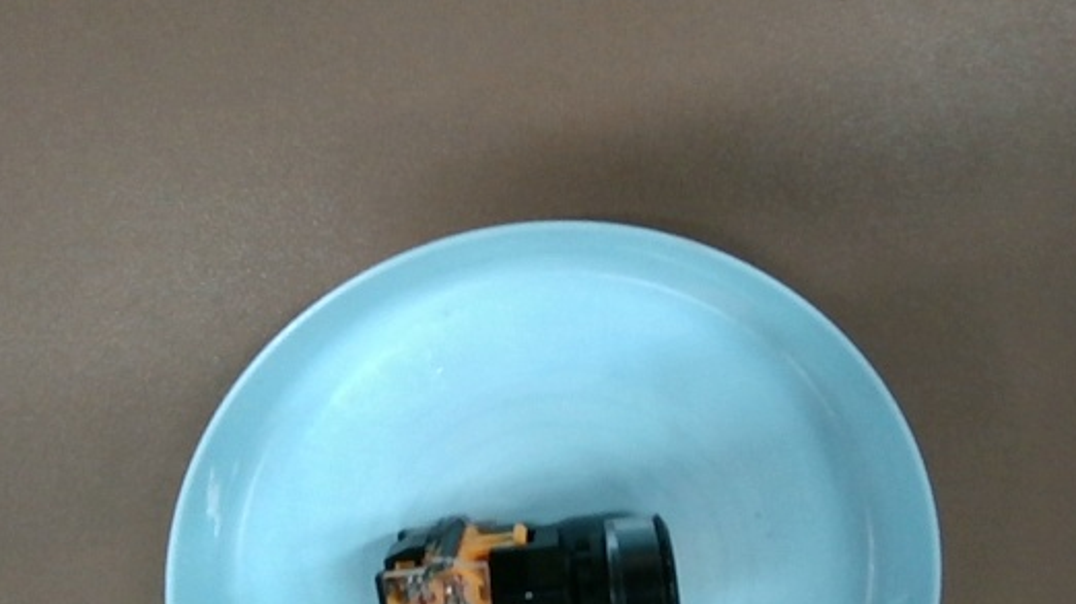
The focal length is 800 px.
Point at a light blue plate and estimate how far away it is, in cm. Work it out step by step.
Pixel: (551, 370)
Edge pixels: (167, 563), (938, 563)
Apparent size = 938 - 167 = 771 px
True size ≈ 18.3 cm
Distance = focal length × true size / apparent size = 800 × 18.3 / 771 = 19.0 cm
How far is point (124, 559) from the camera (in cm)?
20.0
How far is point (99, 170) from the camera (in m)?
0.180
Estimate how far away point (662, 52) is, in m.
0.185
